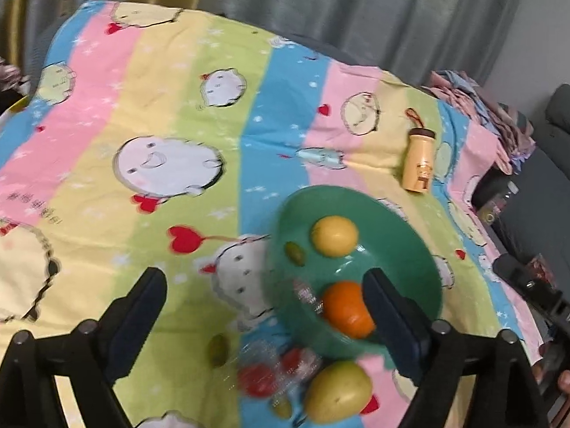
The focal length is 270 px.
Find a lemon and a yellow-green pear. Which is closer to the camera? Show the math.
Lemon: at (334, 236), depth ≈ 31.3 cm
Yellow-green pear: at (337, 391), depth ≈ 16.7 cm
Compare the depths: 16.7 < 31.3
Closer to the camera: yellow-green pear
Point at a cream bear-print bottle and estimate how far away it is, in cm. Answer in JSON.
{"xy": [420, 164], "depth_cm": 50.5}
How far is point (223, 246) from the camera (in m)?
0.303
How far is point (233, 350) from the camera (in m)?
0.216
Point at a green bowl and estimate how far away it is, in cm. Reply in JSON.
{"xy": [420, 245], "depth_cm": 29.5}
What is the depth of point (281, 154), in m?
0.503
